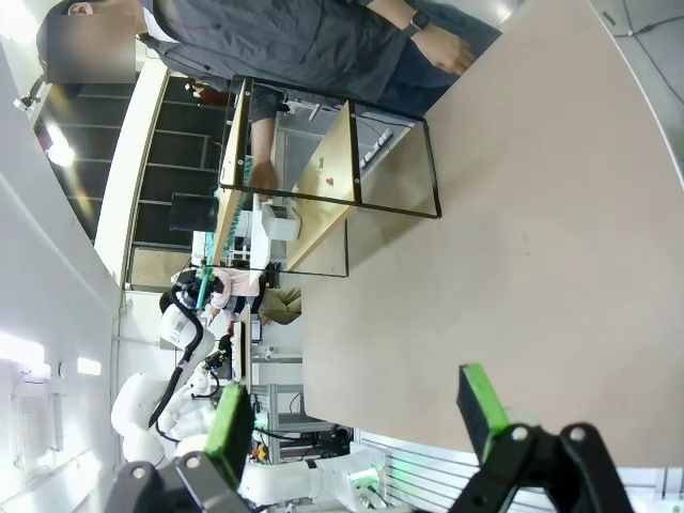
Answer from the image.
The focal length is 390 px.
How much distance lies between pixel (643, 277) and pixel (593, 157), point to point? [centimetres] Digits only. 14.0
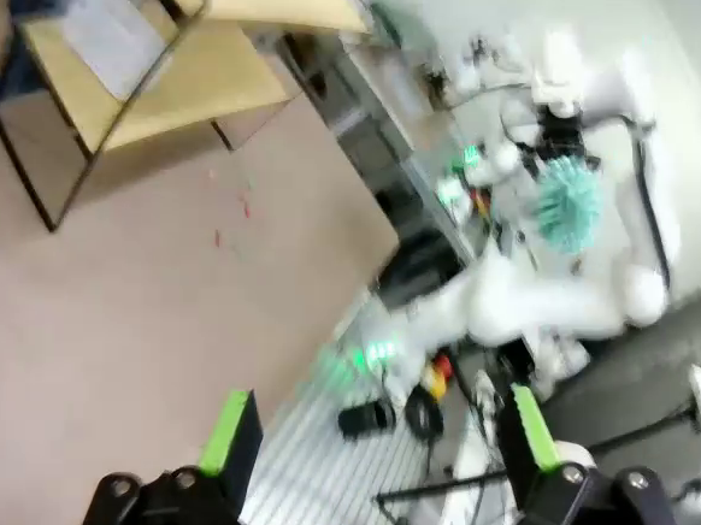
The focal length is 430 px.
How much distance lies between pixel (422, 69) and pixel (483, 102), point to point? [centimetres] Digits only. 108.9
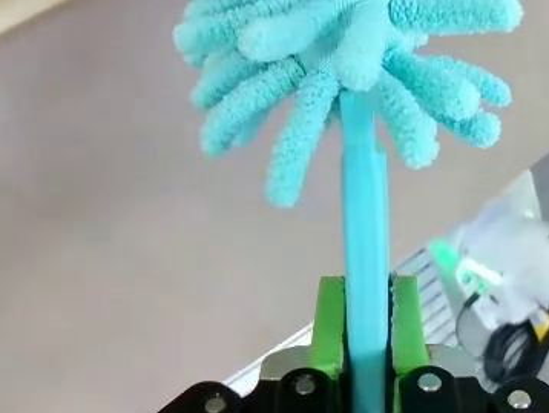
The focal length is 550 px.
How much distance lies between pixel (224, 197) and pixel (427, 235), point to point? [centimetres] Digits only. 25.6
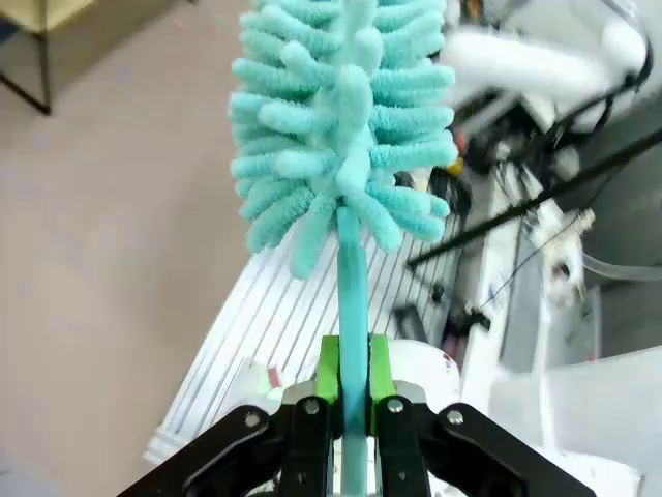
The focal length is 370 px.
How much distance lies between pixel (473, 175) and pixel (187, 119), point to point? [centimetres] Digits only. 94.4
